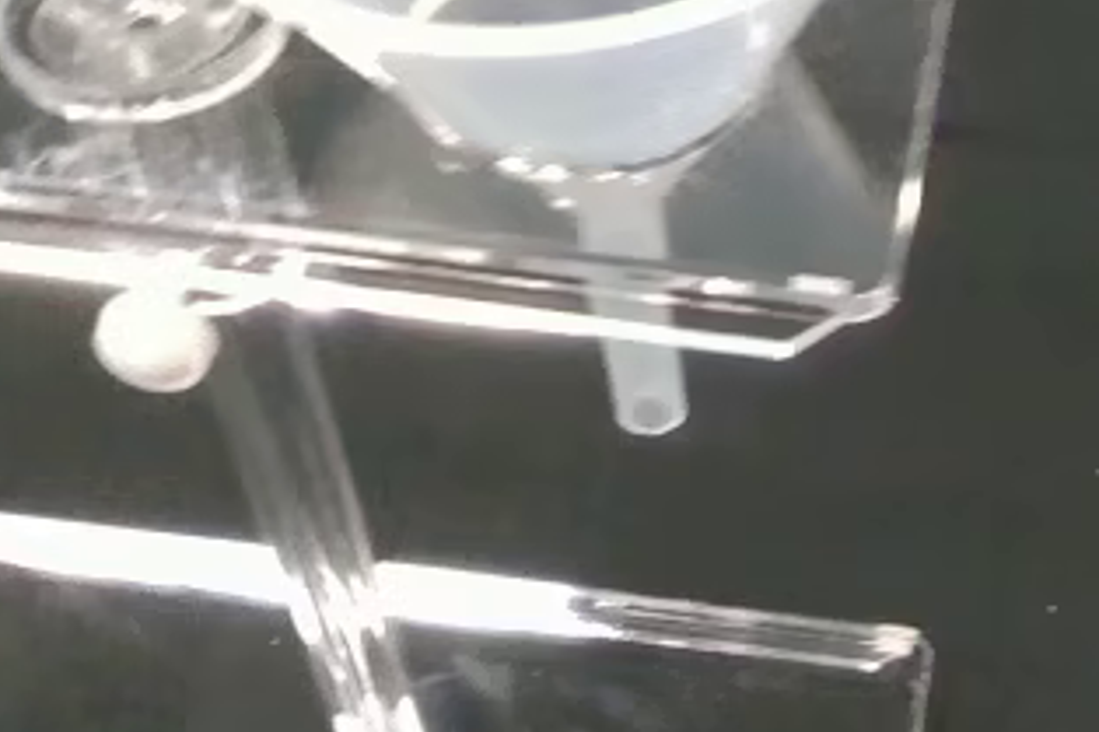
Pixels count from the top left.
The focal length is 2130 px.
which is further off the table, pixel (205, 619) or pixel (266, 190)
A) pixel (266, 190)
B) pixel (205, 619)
A
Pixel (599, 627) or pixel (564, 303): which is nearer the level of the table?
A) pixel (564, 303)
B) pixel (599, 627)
B
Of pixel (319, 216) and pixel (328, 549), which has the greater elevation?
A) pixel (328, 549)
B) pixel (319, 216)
B
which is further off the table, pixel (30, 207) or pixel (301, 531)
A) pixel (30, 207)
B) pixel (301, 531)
A
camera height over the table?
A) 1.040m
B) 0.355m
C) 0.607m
B
